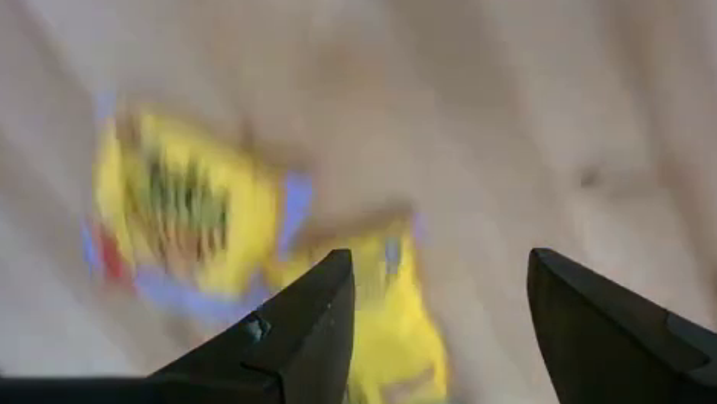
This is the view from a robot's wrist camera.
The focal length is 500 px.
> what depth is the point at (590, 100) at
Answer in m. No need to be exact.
0.15 m from the camera.
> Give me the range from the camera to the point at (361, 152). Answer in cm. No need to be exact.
Its depth is about 18 cm.
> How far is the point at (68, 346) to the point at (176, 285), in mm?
It comes to 87 mm.
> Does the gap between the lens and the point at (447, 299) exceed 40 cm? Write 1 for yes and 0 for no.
0
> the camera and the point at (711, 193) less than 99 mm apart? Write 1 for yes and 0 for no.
0
